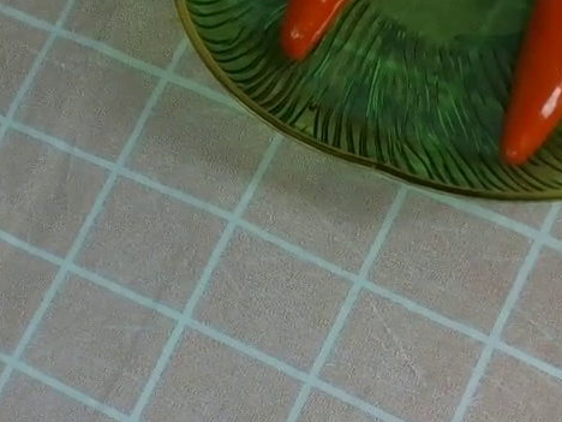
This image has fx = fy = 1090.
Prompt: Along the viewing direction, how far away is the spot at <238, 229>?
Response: It's about 39.3 cm away.

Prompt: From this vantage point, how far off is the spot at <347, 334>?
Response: Around 38.0 cm.

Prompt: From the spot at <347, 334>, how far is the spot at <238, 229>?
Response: About 5.4 cm.

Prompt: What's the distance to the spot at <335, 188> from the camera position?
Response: It's roughly 39.8 cm from the lens.

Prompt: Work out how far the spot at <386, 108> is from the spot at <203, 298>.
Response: They're about 9.6 cm apart.

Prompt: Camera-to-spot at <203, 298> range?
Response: Roughly 38.5 cm.

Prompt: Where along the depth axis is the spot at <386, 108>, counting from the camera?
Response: 40.6 cm from the camera.

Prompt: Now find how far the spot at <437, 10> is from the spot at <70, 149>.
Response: roughly 14.6 cm

